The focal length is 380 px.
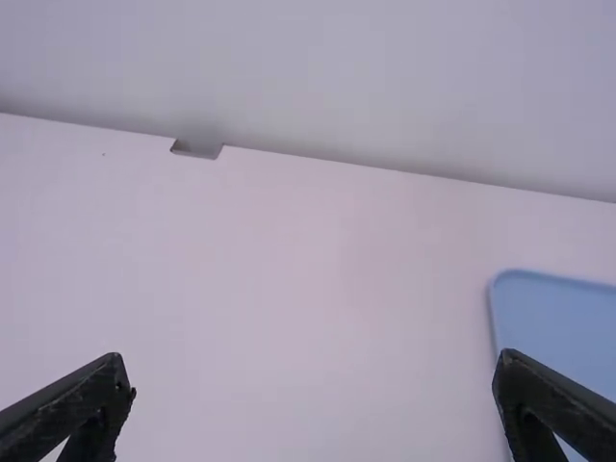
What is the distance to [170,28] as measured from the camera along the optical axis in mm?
424

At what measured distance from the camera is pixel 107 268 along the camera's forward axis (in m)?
0.374

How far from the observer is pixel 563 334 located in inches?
13.76

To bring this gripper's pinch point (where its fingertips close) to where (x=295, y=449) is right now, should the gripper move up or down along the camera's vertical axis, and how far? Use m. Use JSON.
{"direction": "down", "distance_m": 0.126}

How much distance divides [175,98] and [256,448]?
1.384 ft

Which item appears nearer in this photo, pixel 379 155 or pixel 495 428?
pixel 495 428

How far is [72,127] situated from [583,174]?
0.677 meters

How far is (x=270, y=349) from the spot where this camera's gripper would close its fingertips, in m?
0.246

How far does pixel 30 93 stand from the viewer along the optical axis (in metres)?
0.527

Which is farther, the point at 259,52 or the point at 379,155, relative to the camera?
the point at 379,155

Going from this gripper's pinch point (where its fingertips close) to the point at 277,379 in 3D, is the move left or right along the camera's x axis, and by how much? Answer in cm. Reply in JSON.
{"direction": "left", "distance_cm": 2.7}

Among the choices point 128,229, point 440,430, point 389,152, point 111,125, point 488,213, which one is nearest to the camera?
point 440,430

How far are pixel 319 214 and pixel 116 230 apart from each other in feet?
0.725

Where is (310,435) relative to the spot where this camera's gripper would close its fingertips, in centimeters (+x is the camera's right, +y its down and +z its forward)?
(0.0, 11.9, 19.4)

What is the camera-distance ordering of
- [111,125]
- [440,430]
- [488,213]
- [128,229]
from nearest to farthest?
[440,430]
[128,229]
[488,213]
[111,125]

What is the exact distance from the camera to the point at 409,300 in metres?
0.368

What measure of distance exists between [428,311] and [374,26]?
0.293 meters

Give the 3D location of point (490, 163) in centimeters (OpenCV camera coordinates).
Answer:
(23.3, -9.3, 48.4)

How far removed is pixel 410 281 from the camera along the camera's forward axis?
1.252ft

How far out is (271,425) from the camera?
291 mm

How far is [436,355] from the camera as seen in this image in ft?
1.093

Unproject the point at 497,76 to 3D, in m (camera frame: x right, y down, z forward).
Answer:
(0.202, -0.171, 0.402)

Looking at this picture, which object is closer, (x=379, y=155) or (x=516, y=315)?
(x=516, y=315)

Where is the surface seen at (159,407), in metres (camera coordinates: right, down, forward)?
(-0.118, 0.136, 0.295)

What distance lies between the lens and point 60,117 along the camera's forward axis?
21.70 inches

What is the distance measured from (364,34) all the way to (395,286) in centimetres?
26.4

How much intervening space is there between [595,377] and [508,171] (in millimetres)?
264
